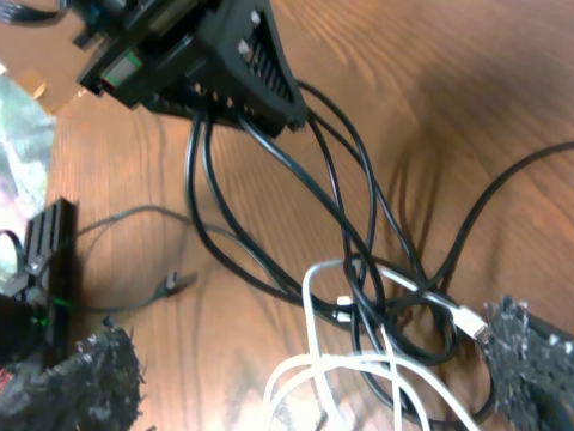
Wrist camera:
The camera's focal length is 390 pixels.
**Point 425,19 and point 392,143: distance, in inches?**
6.6

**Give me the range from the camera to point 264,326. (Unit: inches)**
11.3

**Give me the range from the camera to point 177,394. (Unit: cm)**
29.2

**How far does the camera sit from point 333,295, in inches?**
10.8

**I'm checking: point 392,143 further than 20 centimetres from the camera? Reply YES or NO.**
YES

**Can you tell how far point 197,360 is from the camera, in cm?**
29.9

